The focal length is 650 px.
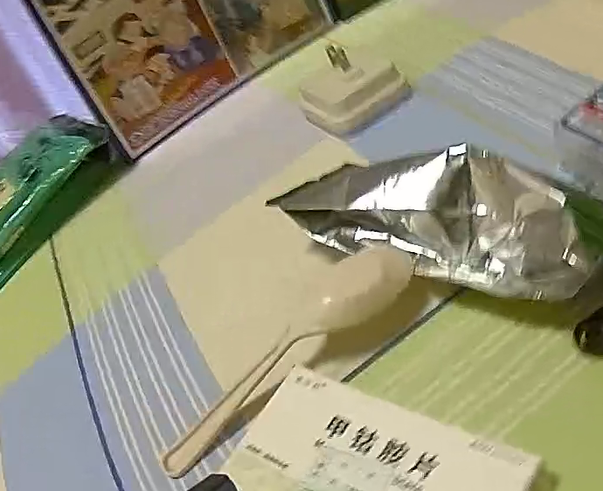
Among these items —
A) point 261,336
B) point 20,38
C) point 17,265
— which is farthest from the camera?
point 20,38

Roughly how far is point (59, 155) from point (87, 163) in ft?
0.088

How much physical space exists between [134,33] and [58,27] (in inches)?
2.48

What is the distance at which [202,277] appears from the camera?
39.3 cm

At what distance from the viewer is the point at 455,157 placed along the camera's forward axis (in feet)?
0.973

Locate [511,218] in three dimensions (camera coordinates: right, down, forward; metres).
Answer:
(0.089, -0.013, 0.269)

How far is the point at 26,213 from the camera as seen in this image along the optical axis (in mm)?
492

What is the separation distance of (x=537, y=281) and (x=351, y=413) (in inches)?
3.64

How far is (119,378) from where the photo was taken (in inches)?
14.24

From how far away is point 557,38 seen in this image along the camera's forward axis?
16.92 inches

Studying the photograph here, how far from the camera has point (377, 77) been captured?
0.427 meters

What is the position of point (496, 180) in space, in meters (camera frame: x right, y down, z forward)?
(0.085, -0.030, 0.280)

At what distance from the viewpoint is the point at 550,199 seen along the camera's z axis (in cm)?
25.9

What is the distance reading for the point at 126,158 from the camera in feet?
1.756

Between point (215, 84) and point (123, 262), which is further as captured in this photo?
point (215, 84)

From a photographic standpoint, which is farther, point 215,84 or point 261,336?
point 215,84

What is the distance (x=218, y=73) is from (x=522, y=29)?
24.8 centimetres

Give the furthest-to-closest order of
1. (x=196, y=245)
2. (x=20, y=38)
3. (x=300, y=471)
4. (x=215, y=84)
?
(x=20, y=38), (x=215, y=84), (x=196, y=245), (x=300, y=471)

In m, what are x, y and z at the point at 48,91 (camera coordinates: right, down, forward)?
(-0.568, -0.345, 1.348)

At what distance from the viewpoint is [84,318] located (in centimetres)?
41.8

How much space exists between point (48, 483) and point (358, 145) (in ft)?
0.916

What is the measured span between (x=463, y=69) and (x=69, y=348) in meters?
0.325

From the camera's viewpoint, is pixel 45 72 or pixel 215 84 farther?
pixel 45 72
